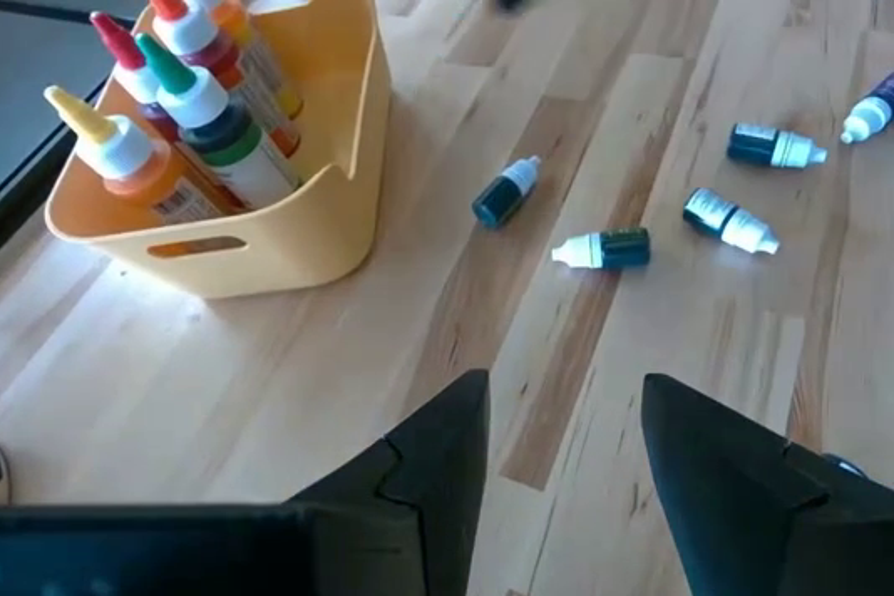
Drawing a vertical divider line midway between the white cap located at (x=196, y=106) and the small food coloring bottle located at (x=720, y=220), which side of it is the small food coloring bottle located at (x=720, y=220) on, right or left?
right

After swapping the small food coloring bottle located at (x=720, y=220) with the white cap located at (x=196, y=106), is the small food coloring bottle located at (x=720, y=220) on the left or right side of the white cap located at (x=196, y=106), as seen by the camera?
left

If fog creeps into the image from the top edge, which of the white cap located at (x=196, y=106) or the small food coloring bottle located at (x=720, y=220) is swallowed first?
the white cap

